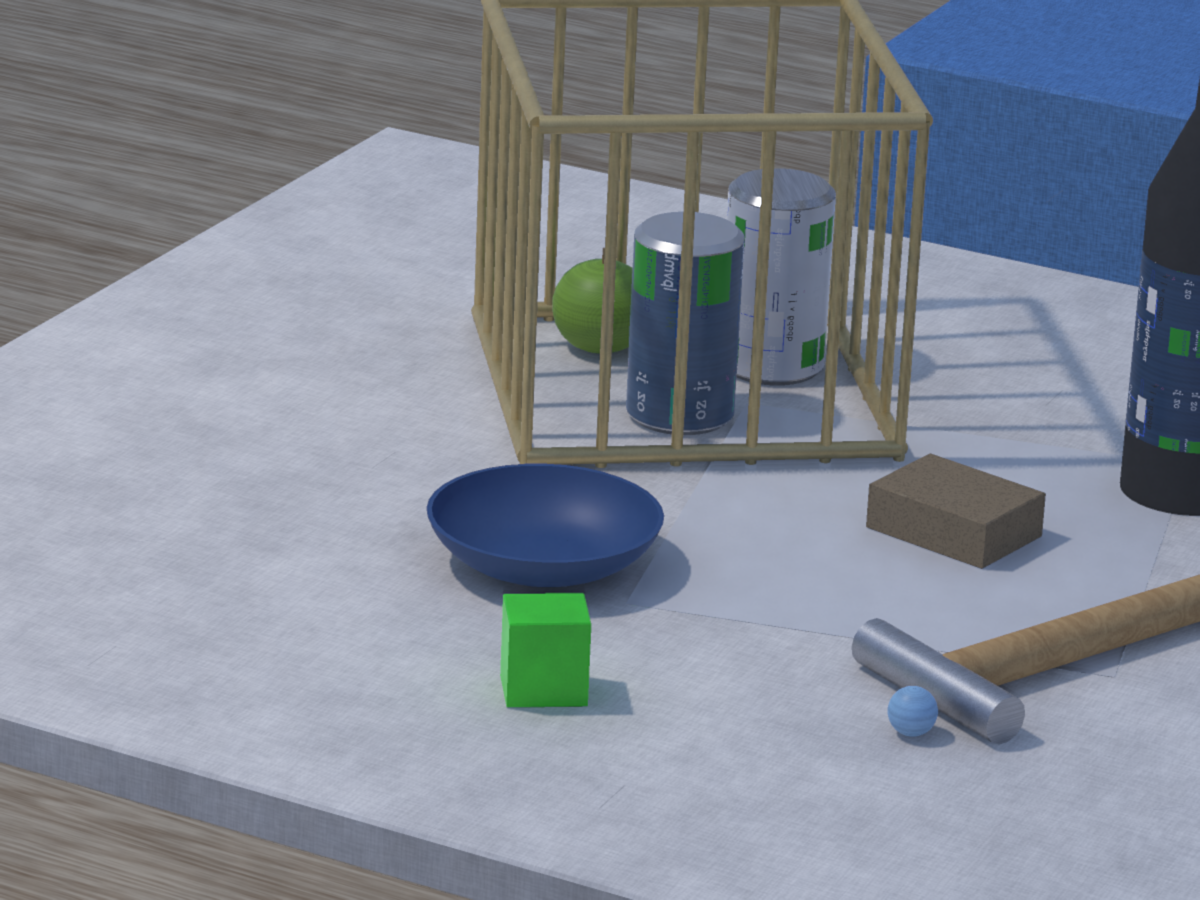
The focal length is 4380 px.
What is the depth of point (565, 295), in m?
2.727
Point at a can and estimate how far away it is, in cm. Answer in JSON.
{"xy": [787, 272], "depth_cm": 268.0}
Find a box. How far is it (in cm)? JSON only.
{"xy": [955, 510], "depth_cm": 248.3}
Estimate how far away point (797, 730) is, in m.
2.289
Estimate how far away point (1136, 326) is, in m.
2.550
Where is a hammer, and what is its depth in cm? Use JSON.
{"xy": [1019, 654], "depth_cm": 233.7}
